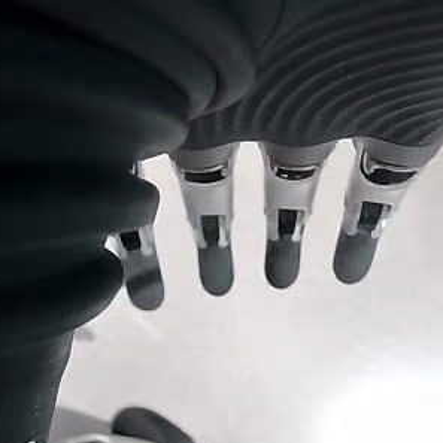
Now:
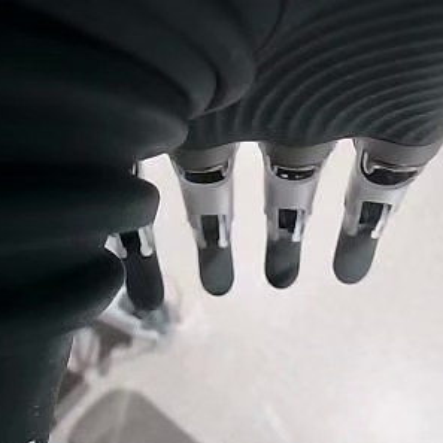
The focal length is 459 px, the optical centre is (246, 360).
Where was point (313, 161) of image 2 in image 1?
on the gripper
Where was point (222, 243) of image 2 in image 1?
on the gripper
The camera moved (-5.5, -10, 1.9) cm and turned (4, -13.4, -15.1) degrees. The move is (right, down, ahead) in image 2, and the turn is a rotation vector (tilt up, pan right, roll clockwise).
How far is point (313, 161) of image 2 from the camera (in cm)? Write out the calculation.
In image 1: it moves with the camera, so can't triangulate
Depth by eye ~ 13.2 cm
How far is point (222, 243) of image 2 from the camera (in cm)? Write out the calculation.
In image 1: it moves with the camera, so can't triangulate
Depth by eye ~ 16.1 cm
